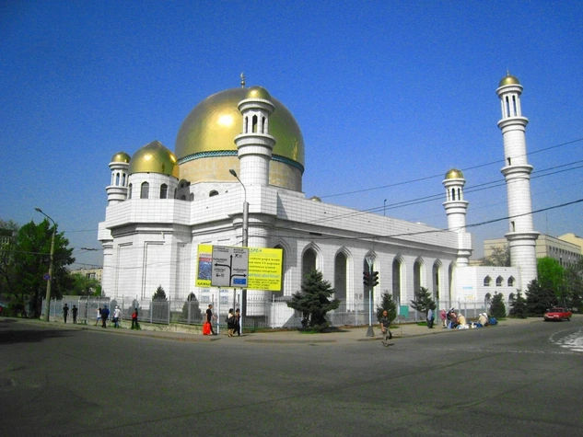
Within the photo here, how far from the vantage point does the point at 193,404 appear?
696cm

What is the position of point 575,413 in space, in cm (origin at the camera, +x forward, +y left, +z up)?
(652, -391, -269)

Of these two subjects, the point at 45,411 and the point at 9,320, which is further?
the point at 9,320

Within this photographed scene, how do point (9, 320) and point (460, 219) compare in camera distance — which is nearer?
point (9, 320)

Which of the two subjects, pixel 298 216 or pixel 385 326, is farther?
pixel 298 216

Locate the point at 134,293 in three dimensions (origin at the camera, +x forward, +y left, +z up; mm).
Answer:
(32344, 10718, -5170)

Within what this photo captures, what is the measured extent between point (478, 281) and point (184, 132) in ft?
96.3

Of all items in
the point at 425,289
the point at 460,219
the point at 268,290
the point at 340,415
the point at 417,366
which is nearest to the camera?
the point at 340,415

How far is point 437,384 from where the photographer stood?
8766 millimetres

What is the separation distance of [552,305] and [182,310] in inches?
1375

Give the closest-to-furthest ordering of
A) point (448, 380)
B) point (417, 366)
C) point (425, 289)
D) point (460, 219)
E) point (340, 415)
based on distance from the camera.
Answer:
point (340, 415)
point (448, 380)
point (417, 366)
point (425, 289)
point (460, 219)

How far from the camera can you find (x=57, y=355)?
12.9m

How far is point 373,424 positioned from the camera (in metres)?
5.89

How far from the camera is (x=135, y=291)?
32406 millimetres

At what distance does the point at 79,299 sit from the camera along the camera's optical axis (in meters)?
33.6

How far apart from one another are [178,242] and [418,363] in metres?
23.9

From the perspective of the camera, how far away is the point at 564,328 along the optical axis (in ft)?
85.9

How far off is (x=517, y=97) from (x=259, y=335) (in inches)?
1471

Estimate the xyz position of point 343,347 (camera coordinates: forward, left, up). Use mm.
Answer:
(17344, -1893, -4733)

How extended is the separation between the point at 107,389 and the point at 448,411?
18.2 feet

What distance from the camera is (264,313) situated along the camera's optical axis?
84.2ft

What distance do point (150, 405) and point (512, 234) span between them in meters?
44.0

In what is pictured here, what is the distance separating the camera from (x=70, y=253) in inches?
1762
